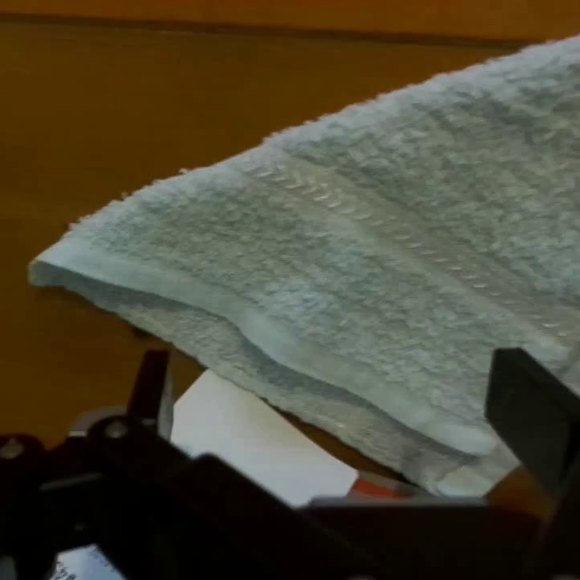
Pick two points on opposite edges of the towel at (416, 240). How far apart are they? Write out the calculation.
Physical span ≈ 16.0 cm
Edges: (368, 101), (500, 479)
Span in pixels = sqrt((500 - 368)^2 + (479 - 101)^2) = 400 px
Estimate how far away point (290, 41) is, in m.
0.21
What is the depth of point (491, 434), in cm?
23.8
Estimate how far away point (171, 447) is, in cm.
10.9
